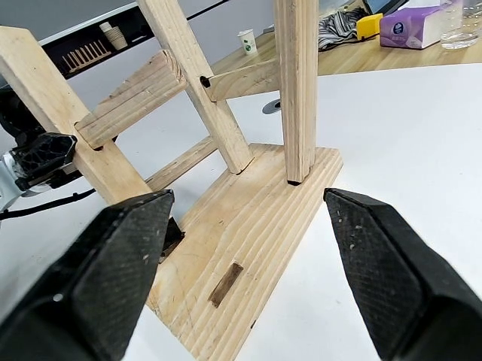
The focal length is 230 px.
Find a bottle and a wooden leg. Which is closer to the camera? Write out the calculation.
Bottle: pixel (461, 15), depth ≈ 36.8 cm
Wooden leg: pixel (295, 15), depth ≈ 15.4 cm
Depths: 15.4 < 36.8
Answer: wooden leg
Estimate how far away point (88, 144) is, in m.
0.205
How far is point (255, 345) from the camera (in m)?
0.171
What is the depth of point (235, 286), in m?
0.189
